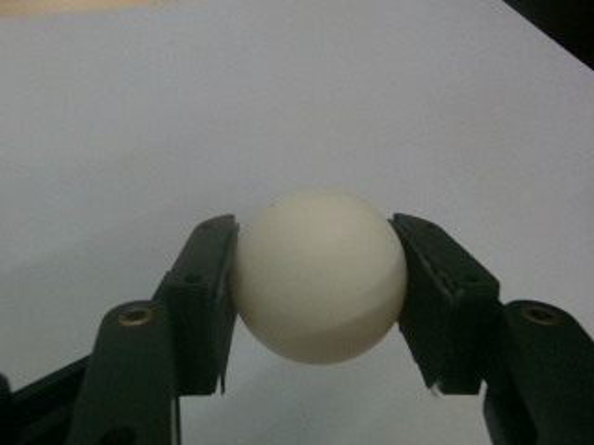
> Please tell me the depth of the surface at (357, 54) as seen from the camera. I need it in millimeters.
333
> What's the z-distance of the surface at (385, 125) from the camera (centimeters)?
29.2
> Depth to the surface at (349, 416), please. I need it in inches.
6.9
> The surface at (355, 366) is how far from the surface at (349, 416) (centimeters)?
2.2
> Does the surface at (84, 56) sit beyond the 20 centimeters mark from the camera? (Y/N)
Y
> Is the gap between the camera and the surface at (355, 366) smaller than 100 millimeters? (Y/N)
N
